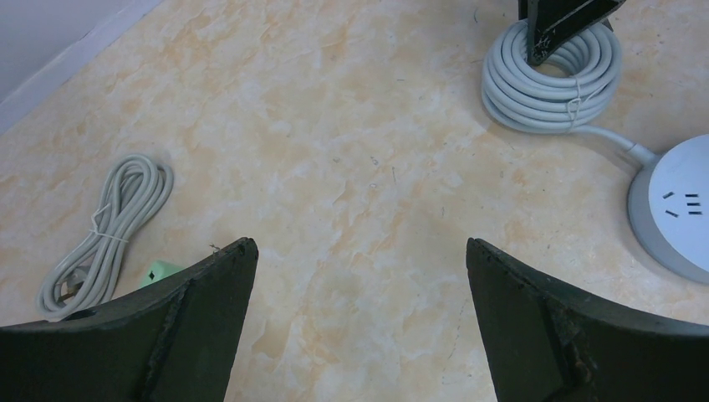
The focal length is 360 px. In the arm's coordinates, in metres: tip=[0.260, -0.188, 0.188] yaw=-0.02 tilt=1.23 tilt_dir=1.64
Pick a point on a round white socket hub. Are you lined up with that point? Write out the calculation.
Round white socket hub: pixel (668, 196)
Going straight down, the gripper lands at: (413, 291)
Error right in the image: about 0.189 m
Error up in the image: about 0.058 m
Image right, in the arm's axes = (cos(yaw), sin(yaw)) = (cos(-0.02), sin(-0.02)) = (1.000, -0.020)
Image up, in the arm's axes = (-sin(yaw), cos(yaw)) = (0.020, 1.000)
Move = error right * image right + error up * image up = 0.189 * (1.000, -0.020) + 0.058 * (0.020, 1.000) = (0.190, 0.054) m
Target = tip + move = (0.260, -0.188) + (0.190, 0.054) = (0.450, -0.134) m
Length of the move = sqrt(0.190^2 + 0.054^2) = 0.198 m
Lined up (within 0.02 m)? 0.198 >= 0.02, so no
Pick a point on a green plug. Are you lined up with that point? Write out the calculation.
Green plug: pixel (160, 267)
Going straight down, the gripper lands at: (413, 291)
Error right in the image: about -0.185 m
Error up in the image: about 0.014 m
Image right, in the arm's axes = (cos(yaw), sin(yaw)) = (cos(-0.02), sin(-0.02)) = (1.000, -0.020)
Image up, in the arm's axes = (-sin(yaw), cos(yaw)) = (0.020, 1.000)
Move = error right * image right + error up * image up = -0.185 * (1.000, -0.020) + 0.014 * (0.020, 1.000) = (-0.185, 0.018) m
Target = tip + move = (0.260, -0.188) + (-0.185, 0.018) = (0.075, -0.170) m
Length of the move = sqrt((-0.185)^2 + 0.018^2) = 0.186 m
Lined up (within 0.02 m)? 0.186 >= 0.02, so no
